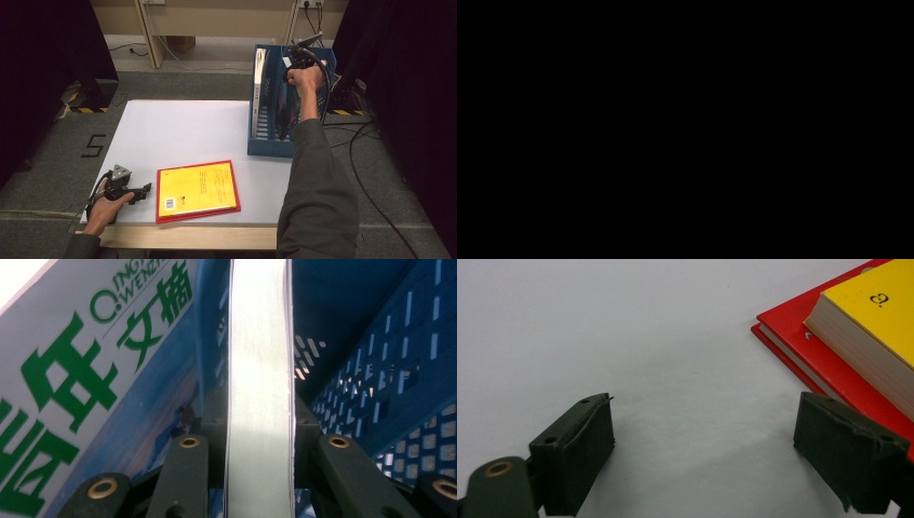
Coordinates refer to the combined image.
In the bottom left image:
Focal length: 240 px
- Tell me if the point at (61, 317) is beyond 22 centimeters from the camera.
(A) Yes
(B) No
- (B) No
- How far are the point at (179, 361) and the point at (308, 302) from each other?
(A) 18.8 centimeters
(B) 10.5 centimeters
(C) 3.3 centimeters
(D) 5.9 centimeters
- (B) 10.5 centimeters
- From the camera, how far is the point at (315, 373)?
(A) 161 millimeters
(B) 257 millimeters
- (B) 257 millimeters
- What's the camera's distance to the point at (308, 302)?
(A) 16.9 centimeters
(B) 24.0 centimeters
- (A) 16.9 centimeters
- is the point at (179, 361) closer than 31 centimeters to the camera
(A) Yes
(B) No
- (A) Yes
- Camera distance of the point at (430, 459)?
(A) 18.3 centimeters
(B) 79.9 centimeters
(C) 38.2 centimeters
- (A) 18.3 centimeters
